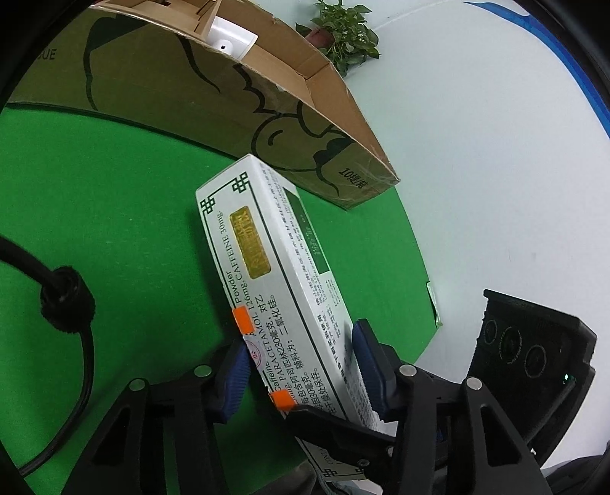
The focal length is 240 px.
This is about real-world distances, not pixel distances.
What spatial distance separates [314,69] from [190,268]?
487mm

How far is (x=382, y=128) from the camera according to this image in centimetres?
72.7

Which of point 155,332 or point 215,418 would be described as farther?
point 155,332

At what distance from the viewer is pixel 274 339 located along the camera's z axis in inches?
3.79

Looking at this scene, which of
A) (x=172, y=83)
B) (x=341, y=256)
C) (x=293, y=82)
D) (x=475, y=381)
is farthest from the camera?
(x=293, y=82)

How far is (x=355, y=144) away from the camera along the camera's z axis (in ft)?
0.557

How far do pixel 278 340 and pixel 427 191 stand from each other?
71.1cm

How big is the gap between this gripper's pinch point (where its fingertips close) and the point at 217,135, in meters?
0.133

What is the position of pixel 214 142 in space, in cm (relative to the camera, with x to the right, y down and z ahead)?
(-6.2, -8.4, 13.9)

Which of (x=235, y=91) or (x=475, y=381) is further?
(x=235, y=91)

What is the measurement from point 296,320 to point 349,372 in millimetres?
36

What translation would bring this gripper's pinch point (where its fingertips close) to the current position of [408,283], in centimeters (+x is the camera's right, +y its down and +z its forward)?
(19.7, 0.3, 27.6)

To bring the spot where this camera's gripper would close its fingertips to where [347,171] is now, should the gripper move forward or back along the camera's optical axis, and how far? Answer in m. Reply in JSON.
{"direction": "forward", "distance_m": 0.075}

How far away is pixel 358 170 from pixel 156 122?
17.6 centimetres

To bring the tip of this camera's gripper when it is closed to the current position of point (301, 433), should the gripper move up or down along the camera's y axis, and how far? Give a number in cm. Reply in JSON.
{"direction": "down", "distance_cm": 3.9}

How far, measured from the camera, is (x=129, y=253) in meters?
0.087

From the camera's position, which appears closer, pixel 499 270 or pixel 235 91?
pixel 235 91

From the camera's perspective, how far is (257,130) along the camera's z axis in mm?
138

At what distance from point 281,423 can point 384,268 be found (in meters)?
0.260

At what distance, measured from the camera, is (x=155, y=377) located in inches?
3.08

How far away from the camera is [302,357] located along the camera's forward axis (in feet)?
0.304

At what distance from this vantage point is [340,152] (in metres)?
0.177

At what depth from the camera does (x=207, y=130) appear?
0.125 metres

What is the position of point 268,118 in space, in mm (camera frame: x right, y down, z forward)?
(-23, -93, 129)

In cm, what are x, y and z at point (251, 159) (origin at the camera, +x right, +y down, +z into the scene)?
(-2.3, -4.7, 9.7)

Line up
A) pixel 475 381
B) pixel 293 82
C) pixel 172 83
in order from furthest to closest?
pixel 293 82 → pixel 172 83 → pixel 475 381

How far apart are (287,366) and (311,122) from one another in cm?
14.9
